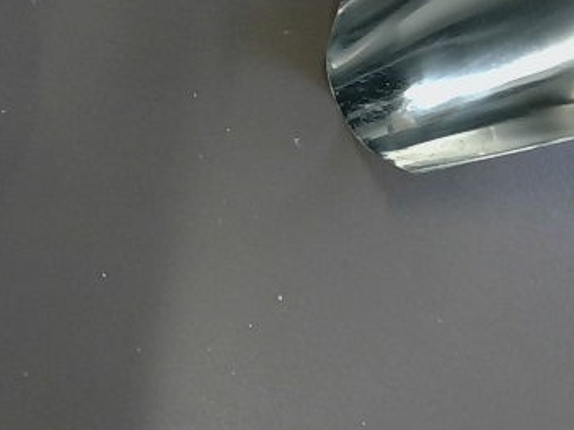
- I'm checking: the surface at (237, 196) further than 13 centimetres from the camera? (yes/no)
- Yes.
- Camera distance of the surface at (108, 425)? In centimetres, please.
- 30.8 centimetres.
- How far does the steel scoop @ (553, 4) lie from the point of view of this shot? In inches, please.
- 10.7 inches.
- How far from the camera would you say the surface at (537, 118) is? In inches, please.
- 11.1 inches.
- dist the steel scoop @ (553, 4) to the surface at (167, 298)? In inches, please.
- 7.3 inches.
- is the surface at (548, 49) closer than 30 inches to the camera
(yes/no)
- Yes.
